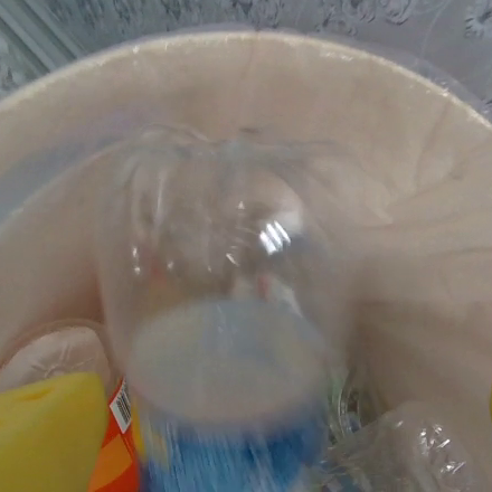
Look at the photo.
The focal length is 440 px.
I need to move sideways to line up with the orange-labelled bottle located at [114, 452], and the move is 3in to the left.
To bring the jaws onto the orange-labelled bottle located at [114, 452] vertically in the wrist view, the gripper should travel 4in down.
